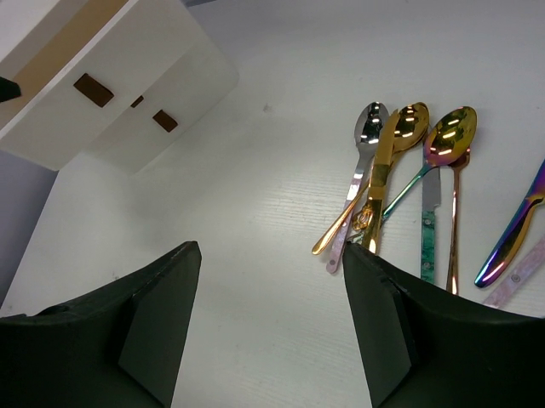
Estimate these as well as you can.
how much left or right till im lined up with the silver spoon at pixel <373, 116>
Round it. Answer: right 5 inches
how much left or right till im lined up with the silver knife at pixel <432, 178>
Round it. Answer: right 7 inches
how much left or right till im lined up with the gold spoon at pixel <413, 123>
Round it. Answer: right 6 inches
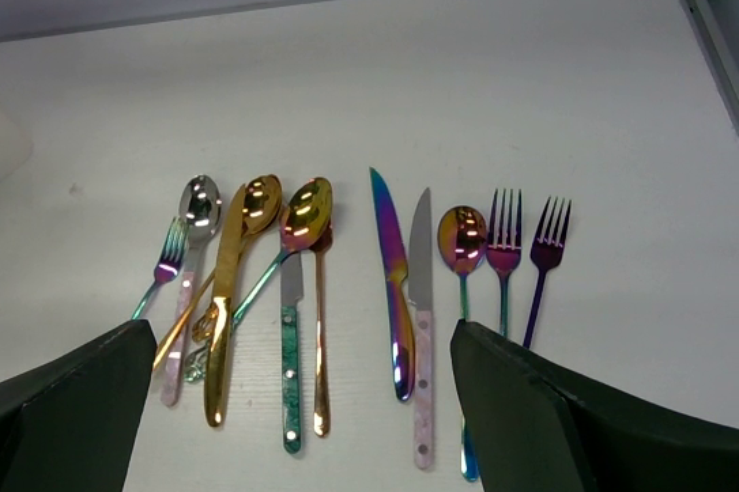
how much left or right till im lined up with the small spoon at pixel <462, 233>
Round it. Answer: right 5 inches
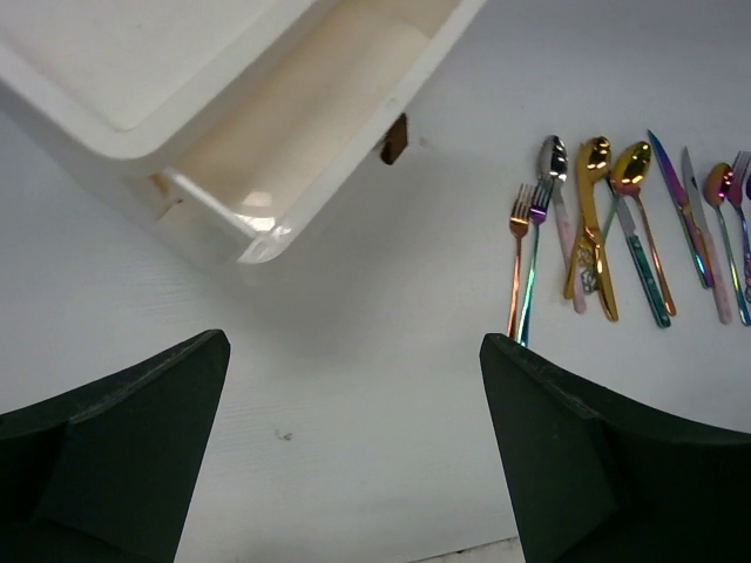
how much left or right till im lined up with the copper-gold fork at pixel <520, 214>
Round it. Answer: right 7 inches
